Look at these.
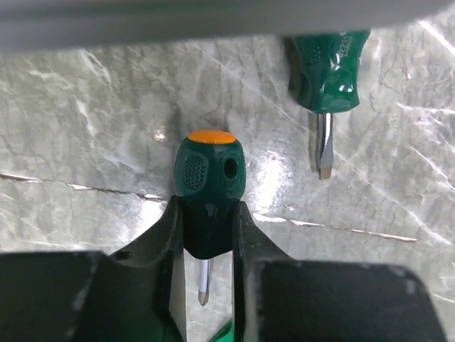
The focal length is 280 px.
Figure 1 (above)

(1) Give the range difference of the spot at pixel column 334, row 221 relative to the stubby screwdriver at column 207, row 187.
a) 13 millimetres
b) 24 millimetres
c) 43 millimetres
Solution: c
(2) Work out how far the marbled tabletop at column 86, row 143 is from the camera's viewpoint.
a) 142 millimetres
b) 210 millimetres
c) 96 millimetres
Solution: a
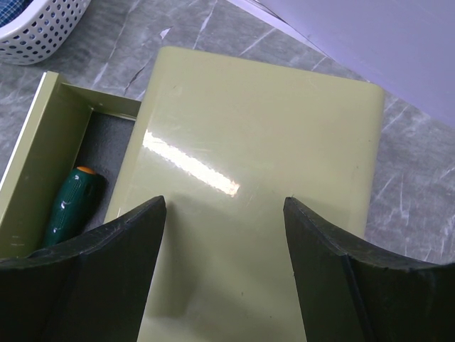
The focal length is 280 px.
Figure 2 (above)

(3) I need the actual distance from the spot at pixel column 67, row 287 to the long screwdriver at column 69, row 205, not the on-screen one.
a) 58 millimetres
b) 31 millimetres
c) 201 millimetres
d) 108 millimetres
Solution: c
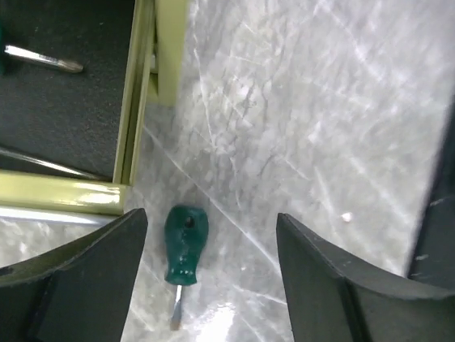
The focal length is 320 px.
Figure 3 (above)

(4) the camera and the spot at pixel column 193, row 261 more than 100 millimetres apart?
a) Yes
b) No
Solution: a
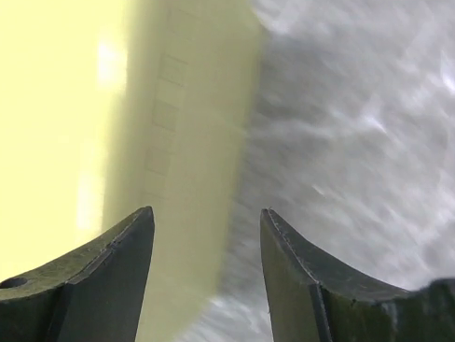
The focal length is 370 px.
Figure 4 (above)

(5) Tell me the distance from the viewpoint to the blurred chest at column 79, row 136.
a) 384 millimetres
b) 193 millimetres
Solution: b
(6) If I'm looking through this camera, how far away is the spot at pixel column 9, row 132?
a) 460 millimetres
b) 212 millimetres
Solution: b
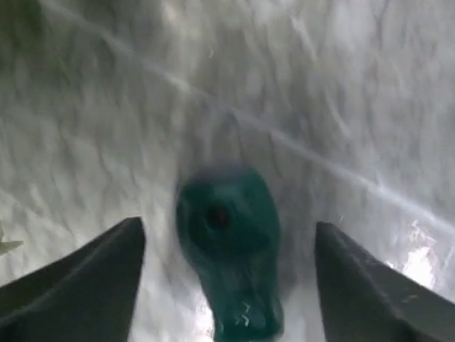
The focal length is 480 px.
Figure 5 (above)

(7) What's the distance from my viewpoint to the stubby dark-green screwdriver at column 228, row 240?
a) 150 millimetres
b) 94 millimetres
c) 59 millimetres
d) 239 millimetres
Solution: a
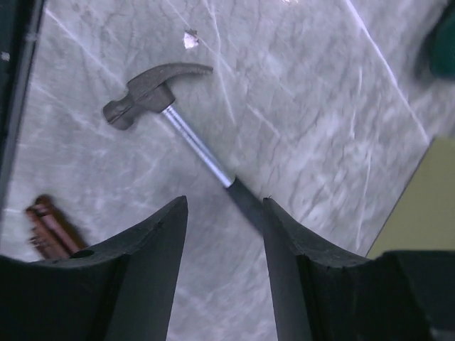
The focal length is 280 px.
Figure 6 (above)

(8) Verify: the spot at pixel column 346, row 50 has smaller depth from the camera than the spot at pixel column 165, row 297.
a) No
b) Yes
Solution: a
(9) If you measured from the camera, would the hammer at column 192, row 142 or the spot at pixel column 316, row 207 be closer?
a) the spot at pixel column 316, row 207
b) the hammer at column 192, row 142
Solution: b
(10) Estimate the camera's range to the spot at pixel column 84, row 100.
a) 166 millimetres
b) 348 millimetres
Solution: a
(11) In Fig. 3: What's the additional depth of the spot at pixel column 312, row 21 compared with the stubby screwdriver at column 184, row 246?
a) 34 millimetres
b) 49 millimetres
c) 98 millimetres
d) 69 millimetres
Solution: c
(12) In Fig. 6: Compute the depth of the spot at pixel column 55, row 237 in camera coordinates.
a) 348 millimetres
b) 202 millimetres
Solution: b
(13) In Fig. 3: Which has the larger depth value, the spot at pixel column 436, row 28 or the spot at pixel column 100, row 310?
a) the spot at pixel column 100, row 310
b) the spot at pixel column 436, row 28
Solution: b
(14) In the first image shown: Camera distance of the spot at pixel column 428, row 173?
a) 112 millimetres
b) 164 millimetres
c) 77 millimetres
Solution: b
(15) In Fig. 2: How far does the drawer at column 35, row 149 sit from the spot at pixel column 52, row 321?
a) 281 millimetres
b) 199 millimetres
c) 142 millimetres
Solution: b
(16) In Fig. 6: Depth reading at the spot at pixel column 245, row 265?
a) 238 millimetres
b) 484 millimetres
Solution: a
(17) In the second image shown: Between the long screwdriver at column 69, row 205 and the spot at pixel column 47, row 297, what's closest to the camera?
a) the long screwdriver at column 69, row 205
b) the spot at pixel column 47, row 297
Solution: b
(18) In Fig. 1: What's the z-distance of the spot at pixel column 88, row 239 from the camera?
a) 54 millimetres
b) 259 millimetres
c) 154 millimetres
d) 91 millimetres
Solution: c
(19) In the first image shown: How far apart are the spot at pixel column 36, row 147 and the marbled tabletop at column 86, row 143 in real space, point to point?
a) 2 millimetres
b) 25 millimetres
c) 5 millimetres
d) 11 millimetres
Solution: b
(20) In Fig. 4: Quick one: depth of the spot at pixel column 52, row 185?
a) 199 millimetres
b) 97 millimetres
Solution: a
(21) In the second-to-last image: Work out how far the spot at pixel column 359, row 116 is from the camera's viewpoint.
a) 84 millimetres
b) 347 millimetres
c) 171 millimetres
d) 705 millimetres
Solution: c
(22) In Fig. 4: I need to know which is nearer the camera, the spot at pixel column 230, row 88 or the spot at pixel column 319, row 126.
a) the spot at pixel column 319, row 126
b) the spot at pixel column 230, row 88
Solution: b
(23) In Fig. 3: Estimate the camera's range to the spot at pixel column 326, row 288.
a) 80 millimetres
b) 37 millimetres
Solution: a
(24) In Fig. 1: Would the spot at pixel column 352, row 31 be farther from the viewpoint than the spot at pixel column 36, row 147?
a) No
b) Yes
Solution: a
